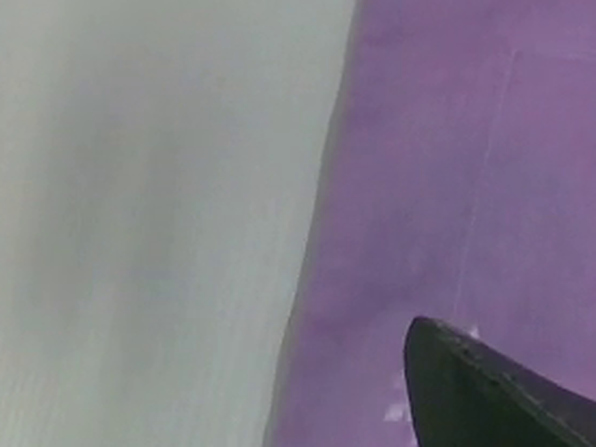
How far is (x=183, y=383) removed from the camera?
270mm

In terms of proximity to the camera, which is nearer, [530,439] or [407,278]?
[530,439]

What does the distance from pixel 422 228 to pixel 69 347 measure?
12.0cm

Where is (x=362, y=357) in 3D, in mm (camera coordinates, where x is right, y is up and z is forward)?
(19, -42, 272)

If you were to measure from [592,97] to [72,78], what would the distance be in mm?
165

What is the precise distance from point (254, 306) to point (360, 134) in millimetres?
64

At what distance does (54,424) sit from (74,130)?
9.8 centimetres

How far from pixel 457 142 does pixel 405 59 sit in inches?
1.22

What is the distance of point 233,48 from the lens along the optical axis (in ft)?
0.900

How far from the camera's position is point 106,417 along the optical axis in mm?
269

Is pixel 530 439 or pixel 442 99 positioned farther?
pixel 442 99

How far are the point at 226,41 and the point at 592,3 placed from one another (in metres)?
0.114

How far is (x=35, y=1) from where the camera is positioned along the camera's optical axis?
10.70 inches

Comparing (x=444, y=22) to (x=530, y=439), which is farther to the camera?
(x=444, y=22)

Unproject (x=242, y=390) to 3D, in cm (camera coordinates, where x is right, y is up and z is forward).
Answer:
(-1.8, -5.4, 27.1)

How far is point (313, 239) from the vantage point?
27.4cm

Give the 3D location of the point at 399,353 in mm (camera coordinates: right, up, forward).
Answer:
(31, -41, 272)

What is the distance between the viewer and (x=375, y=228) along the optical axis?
0.899 feet

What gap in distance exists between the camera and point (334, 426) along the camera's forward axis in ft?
0.886

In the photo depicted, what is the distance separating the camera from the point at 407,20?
0.276 metres

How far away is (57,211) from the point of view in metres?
0.270
